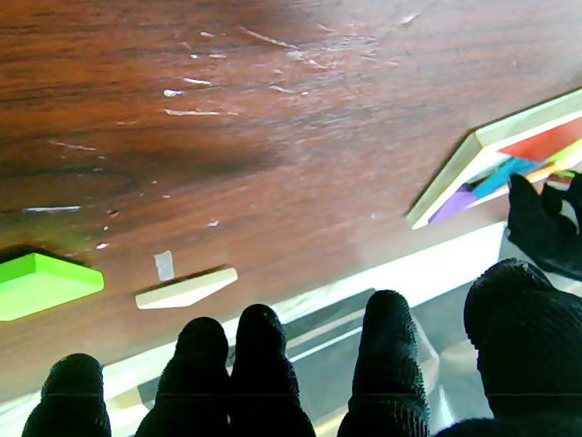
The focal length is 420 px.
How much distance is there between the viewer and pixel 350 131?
0.17m

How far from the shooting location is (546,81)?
20.7cm

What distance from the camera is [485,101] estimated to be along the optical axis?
200mm

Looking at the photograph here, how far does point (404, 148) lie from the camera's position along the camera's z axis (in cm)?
21.5

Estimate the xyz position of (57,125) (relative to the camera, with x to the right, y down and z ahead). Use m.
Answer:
(-0.058, -0.023, 0.100)

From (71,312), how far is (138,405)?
34.3cm

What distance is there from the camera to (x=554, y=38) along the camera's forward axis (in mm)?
167

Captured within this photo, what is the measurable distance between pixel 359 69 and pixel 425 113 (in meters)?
0.06

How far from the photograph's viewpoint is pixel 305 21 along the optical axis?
102 mm

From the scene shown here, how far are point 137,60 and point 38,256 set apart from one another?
10.0 centimetres

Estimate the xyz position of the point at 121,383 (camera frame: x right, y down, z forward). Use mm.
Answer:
(-221, 214, 542)

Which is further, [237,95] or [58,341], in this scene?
[58,341]

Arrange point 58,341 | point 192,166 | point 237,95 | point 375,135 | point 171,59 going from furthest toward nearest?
point 58,341, point 375,135, point 192,166, point 237,95, point 171,59

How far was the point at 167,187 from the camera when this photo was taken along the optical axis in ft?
0.50

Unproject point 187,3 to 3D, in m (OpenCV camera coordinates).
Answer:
(-0.021, -0.044, 0.083)

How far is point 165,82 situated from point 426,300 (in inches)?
27.07

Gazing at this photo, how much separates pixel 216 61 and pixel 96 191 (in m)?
0.07

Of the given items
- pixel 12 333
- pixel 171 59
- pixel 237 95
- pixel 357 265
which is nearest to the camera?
pixel 171 59

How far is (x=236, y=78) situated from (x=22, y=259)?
0.11m

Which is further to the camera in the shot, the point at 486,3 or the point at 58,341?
the point at 58,341

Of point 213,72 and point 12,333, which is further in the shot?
point 12,333

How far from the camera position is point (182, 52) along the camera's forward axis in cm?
9.5

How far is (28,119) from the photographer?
9.4cm
